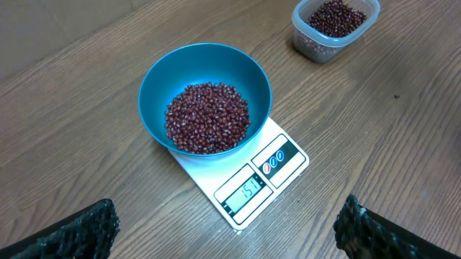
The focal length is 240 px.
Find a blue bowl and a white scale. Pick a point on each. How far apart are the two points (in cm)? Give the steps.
Blue bowl: pixel (199, 63), depth ≈ 35.4 cm
White scale: pixel (242, 178), depth ≈ 33.3 cm
Difference in the image plane ≈ 18.2 cm
Depth difference = 35.4 − 33.3 = 2.1 cm
Distance = √(difference in the image plane² + depth difference²) = √(18.2² + 2.1²) = 18.3 cm
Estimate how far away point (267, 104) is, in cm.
30.3
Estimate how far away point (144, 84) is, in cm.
29.9
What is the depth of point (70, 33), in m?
0.45
